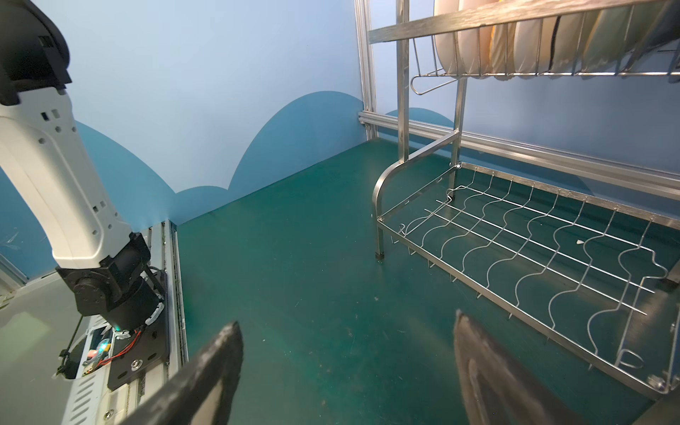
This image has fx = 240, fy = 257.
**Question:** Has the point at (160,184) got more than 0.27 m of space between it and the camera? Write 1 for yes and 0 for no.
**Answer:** 1

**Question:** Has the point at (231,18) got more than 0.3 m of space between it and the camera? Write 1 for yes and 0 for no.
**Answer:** 1

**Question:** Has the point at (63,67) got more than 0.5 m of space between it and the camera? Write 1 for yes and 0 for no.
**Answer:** 0

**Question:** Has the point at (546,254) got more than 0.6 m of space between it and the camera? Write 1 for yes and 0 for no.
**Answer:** 0

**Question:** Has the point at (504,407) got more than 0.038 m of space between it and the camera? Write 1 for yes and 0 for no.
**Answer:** 1

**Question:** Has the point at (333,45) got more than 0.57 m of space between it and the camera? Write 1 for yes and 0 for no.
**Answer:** 1

